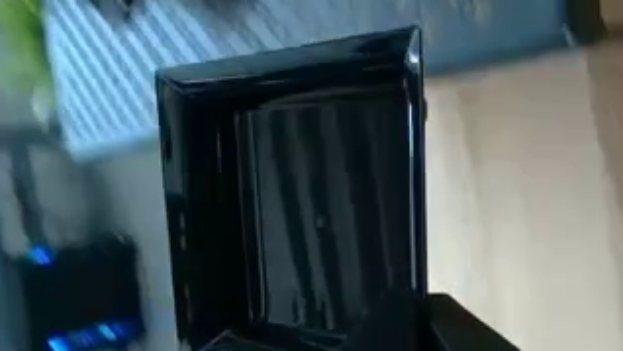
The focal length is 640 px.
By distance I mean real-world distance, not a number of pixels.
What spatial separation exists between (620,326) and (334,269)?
0.197 metres

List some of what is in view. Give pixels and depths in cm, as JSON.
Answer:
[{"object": "square black plate", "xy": [294, 200], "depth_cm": 13.9}]

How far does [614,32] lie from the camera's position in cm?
26.2

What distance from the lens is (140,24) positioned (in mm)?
290

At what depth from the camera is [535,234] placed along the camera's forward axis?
301 millimetres

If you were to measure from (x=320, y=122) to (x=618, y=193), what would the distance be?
188mm

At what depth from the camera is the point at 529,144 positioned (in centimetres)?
29.8

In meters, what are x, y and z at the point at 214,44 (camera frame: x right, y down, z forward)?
(-0.036, -0.049, 0.246)

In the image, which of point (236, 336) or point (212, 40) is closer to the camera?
point (236, 336)

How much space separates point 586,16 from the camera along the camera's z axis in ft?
0.437

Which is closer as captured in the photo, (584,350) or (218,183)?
(218,183)

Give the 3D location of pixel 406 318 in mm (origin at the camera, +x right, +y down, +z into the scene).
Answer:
(14, 21, 91)

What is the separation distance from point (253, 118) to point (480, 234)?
0.699 ft

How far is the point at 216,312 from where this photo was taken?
145 millimetres

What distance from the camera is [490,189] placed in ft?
1.048

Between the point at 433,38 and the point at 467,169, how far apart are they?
7.05 inches

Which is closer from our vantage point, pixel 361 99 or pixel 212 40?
pixel 361 99

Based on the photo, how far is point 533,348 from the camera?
307mm
